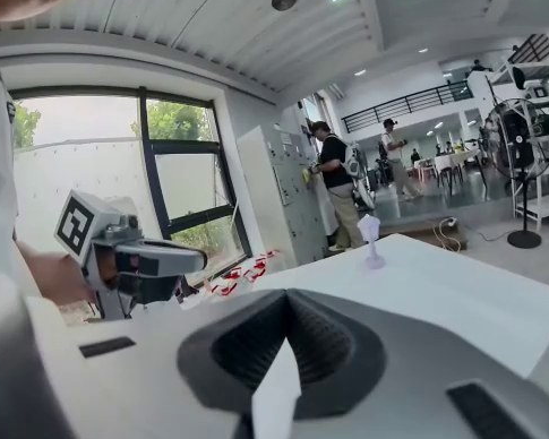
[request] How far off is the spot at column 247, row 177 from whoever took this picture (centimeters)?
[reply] 194.5
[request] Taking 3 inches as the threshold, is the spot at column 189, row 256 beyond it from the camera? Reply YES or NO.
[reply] YES
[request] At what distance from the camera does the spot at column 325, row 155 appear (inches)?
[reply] 69.7
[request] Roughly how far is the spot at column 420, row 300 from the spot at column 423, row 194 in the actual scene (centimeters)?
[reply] 394.2
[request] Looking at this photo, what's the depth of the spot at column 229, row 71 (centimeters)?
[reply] 177.0
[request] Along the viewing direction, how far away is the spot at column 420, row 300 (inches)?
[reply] 12.5
